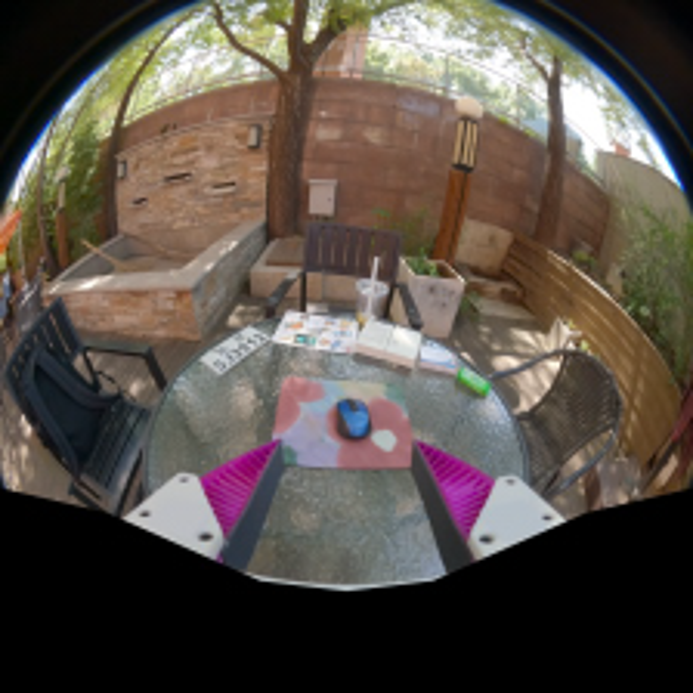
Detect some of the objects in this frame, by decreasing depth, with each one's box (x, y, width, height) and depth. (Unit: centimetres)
1. white square planter: [390, 257, 74, 80]; 184.5 cm
2. wooden lamp post: [430, 96, 53, 170]; 170.1 cm
3. black chair: [266, 223, 158, 108]; 128.4 cm
4. colorful printed paper: [272, 312, 87, 41]; 71.0 cm
5. open book: [356, 322, 65, 46]; 66.4 cm
6. floral mouse pad: [272, 377, 139, 93]; 48.7 cm
7. blue computer mouse: [337, 399, 34, 40]; 45.6 cm

